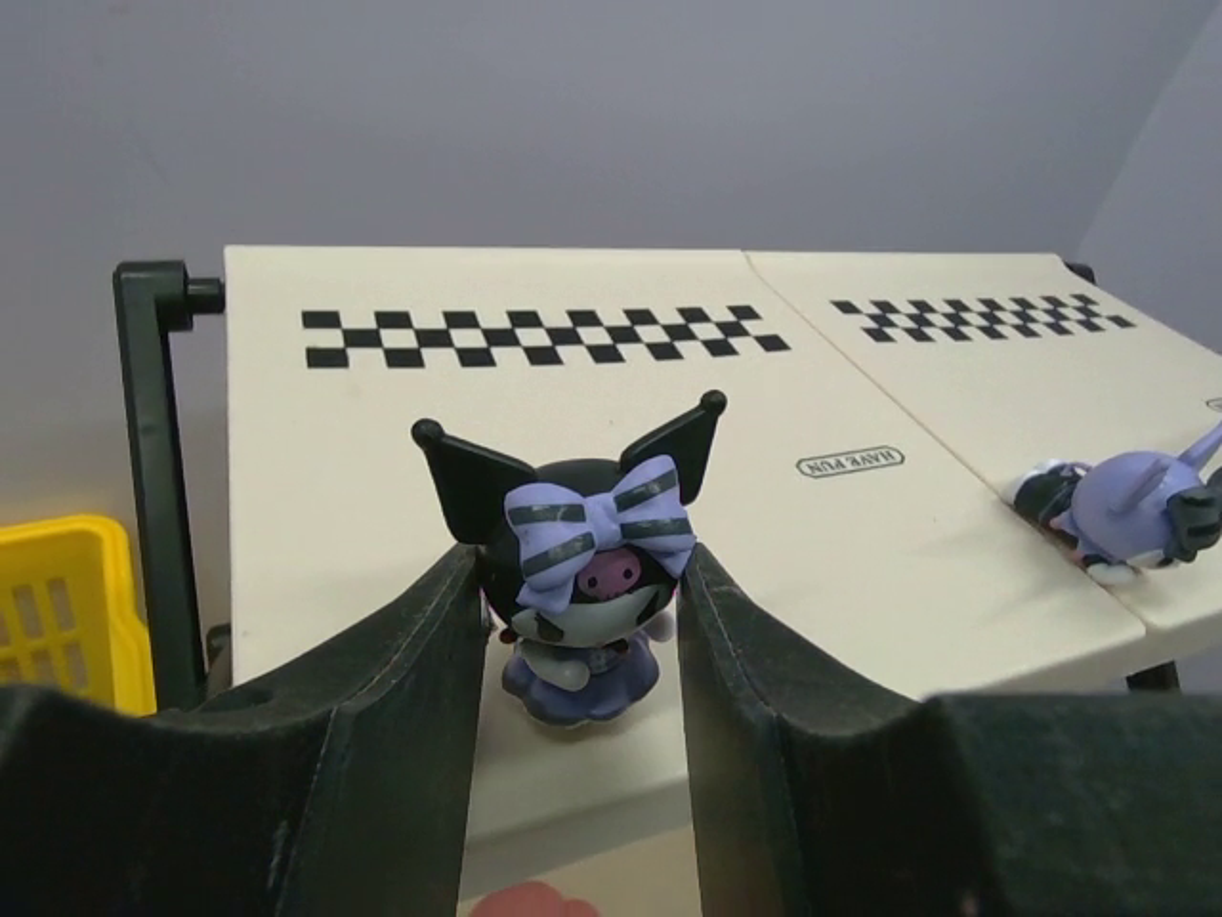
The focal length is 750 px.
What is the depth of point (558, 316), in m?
0.294
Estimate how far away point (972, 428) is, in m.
0.281
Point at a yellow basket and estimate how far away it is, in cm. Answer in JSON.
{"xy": [73, 635], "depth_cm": 44.3}
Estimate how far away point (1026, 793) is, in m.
0.031
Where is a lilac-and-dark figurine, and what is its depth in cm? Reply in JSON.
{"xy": [583, 539], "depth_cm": 11.7}
